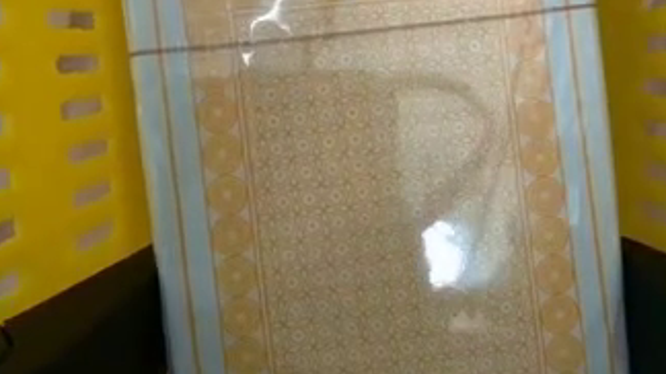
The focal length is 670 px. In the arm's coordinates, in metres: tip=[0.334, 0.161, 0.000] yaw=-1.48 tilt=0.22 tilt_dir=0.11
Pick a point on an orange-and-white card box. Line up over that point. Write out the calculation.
Orange-and-white card box: at (373, 185)
Where the gripper would land: (389, 266)
Offset right in the picture ~ -0.005 m
Offset up in the picture ~ 0.016 m
Picture right, in the arm's axes = (cos(yaw), sin(yaw)) = (cos(-1.48), sin(-1.48)) = (0.091, -0.996)
Picture up, in the arm's axes = (-sin(yaw), cos(yaw)) = (0.996, 0.091)
Move = offset right * picture right + offset up * picture up = -0.005 * (0.091, -0.996) + 0.016 * (0.996, 0.091) = (0.015, 0.006) m
Goal = tip + move = (0.334, 0.161) + (0.015, 0.006) = (0.349, 0.167) m
Distance to move = sqrt(0.015**2 + 0.006**2) = 0.016 m
Lined up already (within 0.02 m)? 0.016 < 0.02, so yes
